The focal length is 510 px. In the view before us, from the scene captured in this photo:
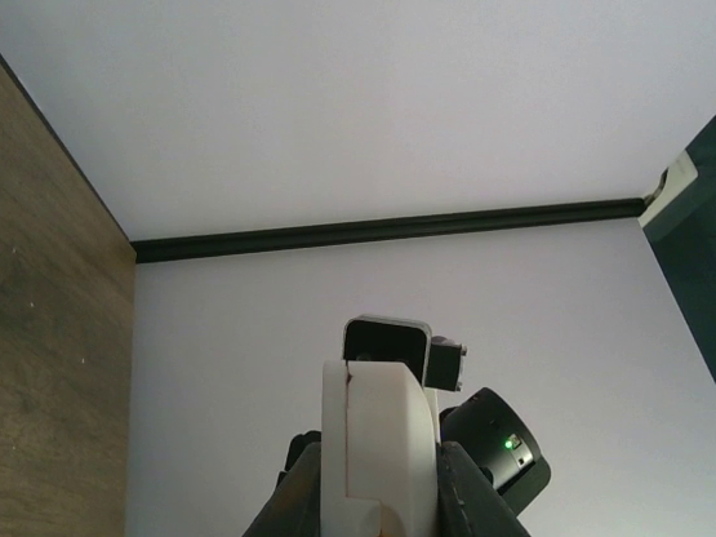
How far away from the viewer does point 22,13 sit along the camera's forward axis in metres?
0.50

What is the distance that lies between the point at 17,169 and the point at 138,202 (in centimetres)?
26.6

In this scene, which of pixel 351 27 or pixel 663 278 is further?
pixel 663 278

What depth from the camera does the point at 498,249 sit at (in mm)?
927

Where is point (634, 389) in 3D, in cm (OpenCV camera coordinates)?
(46.3, 20.2, 81.7)

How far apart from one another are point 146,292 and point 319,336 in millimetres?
293

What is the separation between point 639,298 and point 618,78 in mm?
412

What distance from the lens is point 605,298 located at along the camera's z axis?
89.4 centimetres

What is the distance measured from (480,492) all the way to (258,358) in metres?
0.76

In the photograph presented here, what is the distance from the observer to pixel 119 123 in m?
0.64

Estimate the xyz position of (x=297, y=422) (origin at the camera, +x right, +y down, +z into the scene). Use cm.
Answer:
(-9.1, 23.3, 75.8)

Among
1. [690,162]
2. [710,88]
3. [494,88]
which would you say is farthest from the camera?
[690,162]

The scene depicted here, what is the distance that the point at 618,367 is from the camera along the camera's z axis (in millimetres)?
834

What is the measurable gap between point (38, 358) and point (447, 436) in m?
0.41

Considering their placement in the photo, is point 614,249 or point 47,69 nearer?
point 47,69

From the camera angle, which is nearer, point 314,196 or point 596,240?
point 314,196

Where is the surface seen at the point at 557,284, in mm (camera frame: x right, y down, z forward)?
(363, 30, 902)

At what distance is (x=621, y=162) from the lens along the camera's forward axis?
2.817 feet

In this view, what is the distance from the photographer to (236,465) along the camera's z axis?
0.72 meters

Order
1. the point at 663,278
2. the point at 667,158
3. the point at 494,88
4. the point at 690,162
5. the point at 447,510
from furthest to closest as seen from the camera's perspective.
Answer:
1. the point at 690,162
2. the point at 663,278
3. the point at 667,158
4. the point at 494,88
5. the point at 447,510

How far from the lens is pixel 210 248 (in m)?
0.87

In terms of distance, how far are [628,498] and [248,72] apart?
80.3cm

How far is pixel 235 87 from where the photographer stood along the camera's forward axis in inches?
24.28
